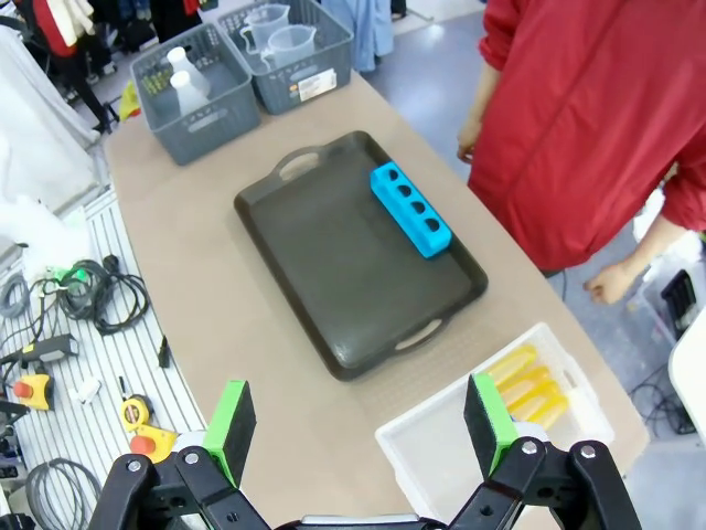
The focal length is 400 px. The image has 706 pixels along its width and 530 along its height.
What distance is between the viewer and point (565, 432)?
53.0 centimetres

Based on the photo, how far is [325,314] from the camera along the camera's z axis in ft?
2.068

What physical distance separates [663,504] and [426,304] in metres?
1.657

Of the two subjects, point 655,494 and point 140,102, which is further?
point 655,494

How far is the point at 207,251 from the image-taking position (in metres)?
0.693

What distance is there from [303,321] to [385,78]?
6.156 ft

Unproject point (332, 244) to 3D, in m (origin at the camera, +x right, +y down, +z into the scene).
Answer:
(-0.036, -0.047, 0.675)

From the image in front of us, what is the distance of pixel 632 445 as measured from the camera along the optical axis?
510 millimetres

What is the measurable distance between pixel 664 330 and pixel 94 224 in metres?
2.014

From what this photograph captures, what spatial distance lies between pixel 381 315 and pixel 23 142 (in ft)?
6.107

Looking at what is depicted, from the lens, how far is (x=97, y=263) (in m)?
0.828

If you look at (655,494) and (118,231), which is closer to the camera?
(118,231)

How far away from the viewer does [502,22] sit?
1.962 ft

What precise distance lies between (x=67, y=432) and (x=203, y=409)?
44.7 centimetres

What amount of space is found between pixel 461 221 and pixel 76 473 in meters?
0.963

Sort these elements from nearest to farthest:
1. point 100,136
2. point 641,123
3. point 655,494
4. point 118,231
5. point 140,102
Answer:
point 641,123 < point 140,102 < point 118,231 < point 655,494 < point 100,136

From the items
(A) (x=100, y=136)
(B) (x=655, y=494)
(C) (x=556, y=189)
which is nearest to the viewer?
(C) (x=556, y=189)

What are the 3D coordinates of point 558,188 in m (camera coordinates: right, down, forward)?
(0.353, -0.146, 0.622)

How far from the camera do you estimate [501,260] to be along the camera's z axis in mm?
650

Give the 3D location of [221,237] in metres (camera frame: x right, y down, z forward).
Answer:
(-0.241, -0.063, 0.701)

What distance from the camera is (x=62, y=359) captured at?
765 millimetres

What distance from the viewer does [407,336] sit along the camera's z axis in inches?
23.93

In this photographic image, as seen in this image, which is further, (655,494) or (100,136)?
(100,136)
